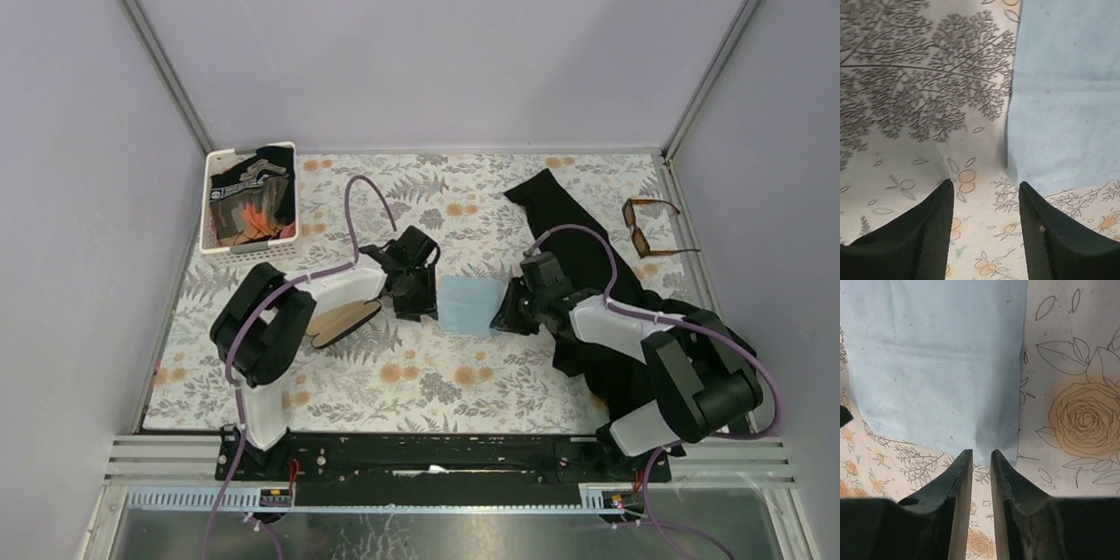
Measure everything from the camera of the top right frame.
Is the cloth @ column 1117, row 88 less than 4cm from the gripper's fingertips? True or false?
False
